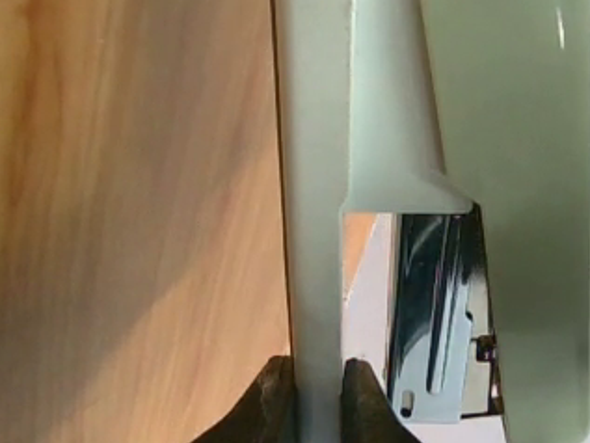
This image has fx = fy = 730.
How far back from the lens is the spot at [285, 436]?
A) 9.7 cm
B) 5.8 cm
A
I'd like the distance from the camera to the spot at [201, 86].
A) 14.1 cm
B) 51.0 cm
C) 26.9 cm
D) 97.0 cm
A
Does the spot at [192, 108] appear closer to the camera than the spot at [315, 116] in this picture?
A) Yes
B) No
B
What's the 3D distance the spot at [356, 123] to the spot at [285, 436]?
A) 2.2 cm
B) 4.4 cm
B
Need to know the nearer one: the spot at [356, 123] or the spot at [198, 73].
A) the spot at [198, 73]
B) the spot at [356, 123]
B
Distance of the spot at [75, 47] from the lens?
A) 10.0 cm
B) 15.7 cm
A
